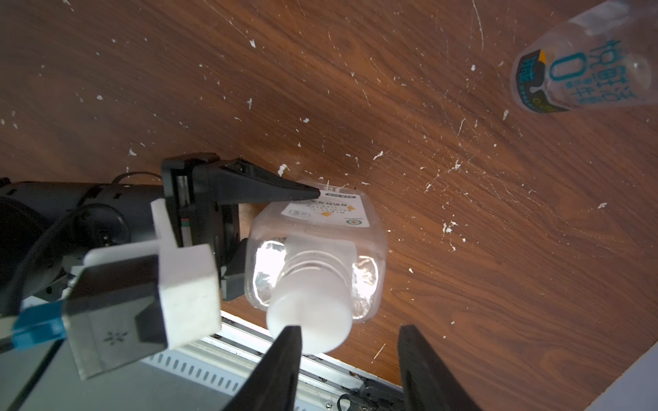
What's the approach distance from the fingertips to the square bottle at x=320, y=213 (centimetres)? 8.3
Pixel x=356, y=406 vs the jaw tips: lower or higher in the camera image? Lower
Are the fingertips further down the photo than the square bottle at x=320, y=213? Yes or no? Yes
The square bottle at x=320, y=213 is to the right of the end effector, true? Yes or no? No
